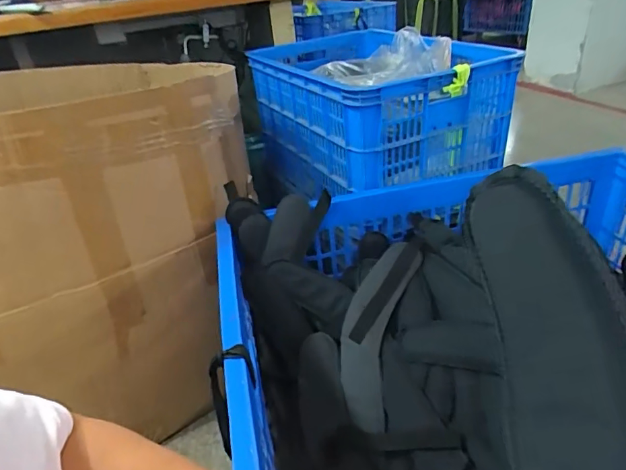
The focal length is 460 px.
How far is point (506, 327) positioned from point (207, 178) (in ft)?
2.11

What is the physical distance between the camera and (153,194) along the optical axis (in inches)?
28.55

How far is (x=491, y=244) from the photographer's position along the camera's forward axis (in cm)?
30.4

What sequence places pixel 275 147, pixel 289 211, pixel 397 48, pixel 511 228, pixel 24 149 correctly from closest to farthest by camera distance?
pixel 511 228, pixel 24 149, pixel 289 211, pixel 397 48, pixel 275 147

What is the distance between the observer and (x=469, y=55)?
107.3 cm

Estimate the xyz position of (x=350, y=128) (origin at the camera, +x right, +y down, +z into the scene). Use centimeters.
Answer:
(7.3, -20.9, 89.4)

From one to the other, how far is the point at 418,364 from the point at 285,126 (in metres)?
0.65

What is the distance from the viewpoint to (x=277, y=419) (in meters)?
0.73

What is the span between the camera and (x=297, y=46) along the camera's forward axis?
1.27 metres

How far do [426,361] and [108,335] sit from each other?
509 millimetres

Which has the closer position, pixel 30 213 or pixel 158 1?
pixel 30 213

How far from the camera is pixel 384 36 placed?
4.241 ft

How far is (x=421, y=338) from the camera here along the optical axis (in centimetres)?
72.2

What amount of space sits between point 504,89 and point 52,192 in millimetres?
838

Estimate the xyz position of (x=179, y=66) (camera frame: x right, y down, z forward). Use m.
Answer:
(-0.316, -0.397, 1.080)

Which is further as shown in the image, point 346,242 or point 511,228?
point 346,242

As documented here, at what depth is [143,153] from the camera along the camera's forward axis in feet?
2.29

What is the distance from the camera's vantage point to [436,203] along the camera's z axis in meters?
0.90

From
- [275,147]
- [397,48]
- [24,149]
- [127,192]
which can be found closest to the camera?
[24,149]

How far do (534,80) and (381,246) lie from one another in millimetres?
2155

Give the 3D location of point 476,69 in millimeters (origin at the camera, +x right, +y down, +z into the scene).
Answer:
(309, -314, 865)

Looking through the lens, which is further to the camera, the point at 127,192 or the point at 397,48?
the point at 397,48

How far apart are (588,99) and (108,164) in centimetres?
264.1
